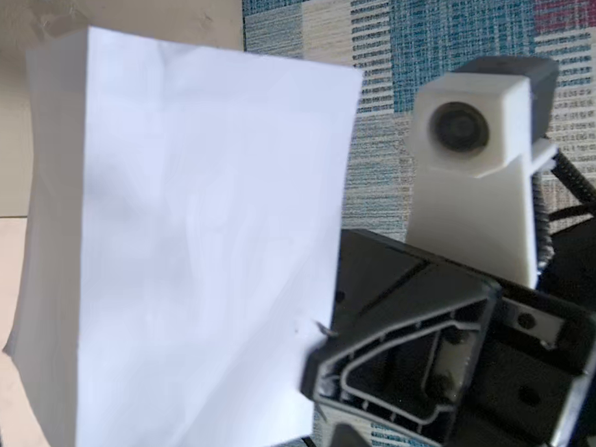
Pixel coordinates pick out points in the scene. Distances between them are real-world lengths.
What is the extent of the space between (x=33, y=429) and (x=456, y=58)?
78.5cm

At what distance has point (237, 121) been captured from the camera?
124 millimetres

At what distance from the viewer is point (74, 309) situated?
10.6 centimetres

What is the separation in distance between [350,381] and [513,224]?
0.089 meters

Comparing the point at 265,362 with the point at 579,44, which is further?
the point at 579,44

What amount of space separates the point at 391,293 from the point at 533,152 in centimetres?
7.4

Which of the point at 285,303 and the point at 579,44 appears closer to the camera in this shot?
the point at 285,303

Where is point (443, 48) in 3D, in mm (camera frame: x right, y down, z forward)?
(222, -271, 812)

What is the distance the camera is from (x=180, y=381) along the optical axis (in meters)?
0.127

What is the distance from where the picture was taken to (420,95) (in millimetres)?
196

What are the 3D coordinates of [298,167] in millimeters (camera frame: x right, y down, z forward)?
(-1, -17, 142)

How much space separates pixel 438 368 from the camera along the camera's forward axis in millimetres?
204

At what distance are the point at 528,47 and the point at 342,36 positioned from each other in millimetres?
272

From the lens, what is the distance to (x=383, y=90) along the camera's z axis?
83.3cm

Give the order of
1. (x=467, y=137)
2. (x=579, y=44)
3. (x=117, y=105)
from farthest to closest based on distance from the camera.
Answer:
(x=579, y=44) > (x=467, y=137) > (x=117, y=105)

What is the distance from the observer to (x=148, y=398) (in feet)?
0.395

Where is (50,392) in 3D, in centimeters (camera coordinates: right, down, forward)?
(-7.5, 4.9, 12.0)

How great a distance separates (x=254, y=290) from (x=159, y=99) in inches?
2.46

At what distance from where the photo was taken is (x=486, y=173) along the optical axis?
0.630 feet

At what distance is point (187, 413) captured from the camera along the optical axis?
13.0 cm

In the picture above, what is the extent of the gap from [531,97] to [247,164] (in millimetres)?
112

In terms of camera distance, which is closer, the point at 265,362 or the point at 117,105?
the point at 117,105

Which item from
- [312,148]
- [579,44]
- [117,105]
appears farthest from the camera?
[579,44]
